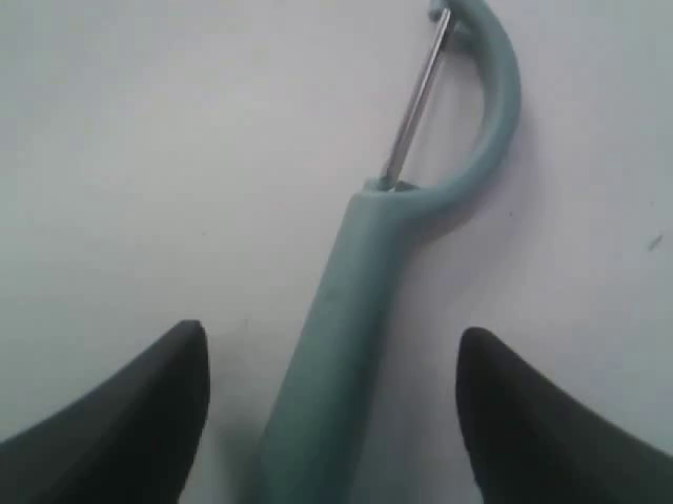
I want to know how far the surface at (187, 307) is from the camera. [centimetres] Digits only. 13.9
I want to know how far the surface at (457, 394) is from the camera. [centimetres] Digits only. 11.8
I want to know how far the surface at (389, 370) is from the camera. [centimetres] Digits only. 13.7
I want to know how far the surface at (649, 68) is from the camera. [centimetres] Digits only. 15.2
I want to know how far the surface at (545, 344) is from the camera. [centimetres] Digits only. 13.8
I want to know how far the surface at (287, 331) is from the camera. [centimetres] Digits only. 13.8
